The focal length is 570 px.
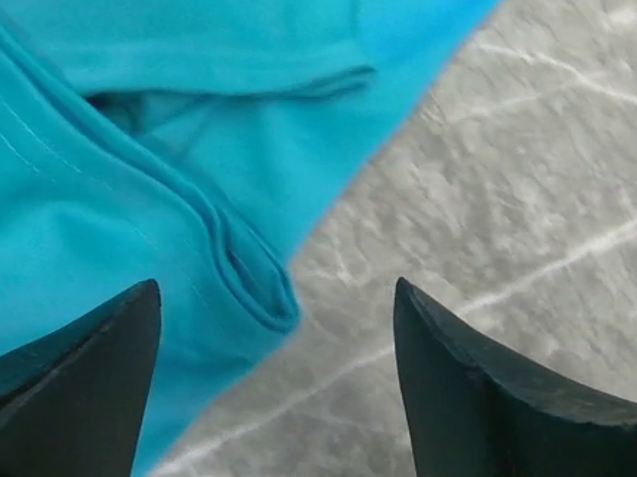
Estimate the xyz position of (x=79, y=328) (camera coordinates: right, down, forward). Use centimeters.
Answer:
(-4.6, 1.7, 10.7)

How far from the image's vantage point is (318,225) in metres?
0.21

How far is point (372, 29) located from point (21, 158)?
0.13 meters

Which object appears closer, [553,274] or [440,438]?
[440,438]

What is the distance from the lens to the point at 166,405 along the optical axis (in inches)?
7.67

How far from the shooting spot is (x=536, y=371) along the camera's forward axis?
0.09 meters

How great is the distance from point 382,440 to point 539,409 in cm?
17.8

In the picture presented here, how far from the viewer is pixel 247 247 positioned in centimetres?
19.3

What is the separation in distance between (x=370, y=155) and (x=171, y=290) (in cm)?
8.7

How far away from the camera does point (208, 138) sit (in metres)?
0.18

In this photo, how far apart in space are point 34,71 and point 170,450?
0.14m

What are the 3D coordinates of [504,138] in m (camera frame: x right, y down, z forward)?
(0.075, -0.041, 0.234)

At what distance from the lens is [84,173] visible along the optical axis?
16.6cm

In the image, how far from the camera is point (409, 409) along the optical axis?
128 millimetres

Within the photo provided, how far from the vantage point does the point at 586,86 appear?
24.4 centimetres

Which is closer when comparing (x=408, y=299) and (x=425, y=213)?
(x=408, y=299)

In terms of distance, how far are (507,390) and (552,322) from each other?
197 millimetres

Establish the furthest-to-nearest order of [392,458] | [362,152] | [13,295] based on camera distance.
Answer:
[392,458] > [362,152] > [13,295]

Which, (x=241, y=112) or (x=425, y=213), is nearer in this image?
(x=241, y=112)

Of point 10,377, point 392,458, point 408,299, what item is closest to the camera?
point 10,377

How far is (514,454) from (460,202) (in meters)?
0.17

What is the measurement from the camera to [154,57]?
17.1 centimetres

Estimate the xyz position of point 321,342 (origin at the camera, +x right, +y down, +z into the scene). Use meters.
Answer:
(0.001, 0.040, 0.219)
